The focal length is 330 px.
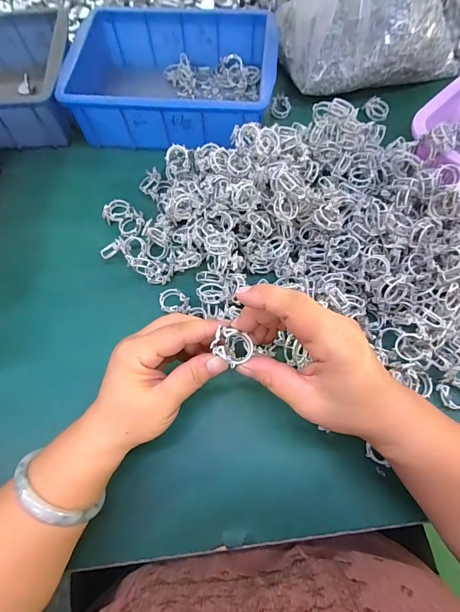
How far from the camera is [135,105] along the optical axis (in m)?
0.372

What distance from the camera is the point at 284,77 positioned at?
44.6 cm

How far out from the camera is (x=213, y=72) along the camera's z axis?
1.527ft

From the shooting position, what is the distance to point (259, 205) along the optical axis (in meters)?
0.343

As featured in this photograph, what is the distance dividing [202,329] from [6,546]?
0.634ft

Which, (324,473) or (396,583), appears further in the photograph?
(324,473)

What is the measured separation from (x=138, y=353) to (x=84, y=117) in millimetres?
324

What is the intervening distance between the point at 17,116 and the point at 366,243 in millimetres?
424

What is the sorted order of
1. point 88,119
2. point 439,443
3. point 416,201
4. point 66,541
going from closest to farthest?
point 439,443, point 66,541, point 416,201, point 88,119

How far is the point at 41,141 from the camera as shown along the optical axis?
0.428 metres

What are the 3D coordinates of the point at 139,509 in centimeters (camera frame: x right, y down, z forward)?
(-7.5, 17.0, 27.1)

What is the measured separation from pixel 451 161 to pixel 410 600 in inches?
13.57

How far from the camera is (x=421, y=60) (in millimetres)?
415

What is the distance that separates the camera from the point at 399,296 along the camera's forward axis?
30.5cm

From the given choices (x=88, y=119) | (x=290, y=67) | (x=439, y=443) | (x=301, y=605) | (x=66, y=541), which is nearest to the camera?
(x=301, y=605)

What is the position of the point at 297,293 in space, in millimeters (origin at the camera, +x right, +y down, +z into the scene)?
(40, -7, 196)

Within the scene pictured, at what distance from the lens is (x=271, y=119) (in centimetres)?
44.9

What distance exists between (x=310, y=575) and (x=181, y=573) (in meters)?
0.090

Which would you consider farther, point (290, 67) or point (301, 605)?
point (290, 67)

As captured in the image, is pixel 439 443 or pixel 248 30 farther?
pixel 248 30

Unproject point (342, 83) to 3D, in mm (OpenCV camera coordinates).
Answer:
(140, -279, 416)

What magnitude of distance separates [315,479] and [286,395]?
11.5cm

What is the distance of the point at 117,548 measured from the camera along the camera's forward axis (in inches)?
10.18
